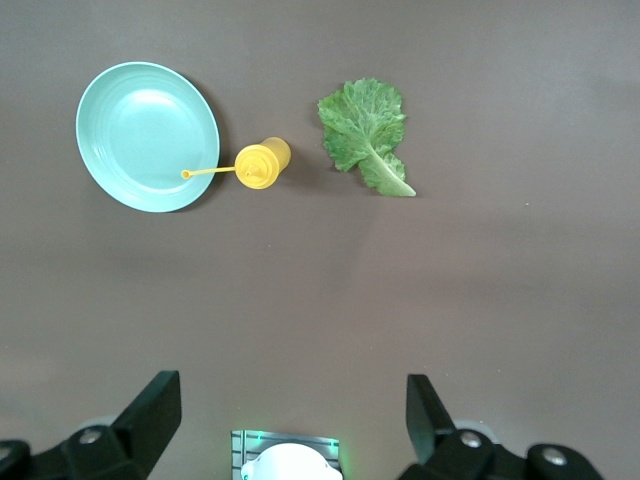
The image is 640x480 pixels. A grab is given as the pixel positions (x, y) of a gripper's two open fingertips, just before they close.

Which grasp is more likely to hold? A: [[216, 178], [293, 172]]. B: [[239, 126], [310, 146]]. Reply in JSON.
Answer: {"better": "A", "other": "misses"}

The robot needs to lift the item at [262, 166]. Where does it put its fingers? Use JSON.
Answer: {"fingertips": [[213, 157], [294, 164]]}

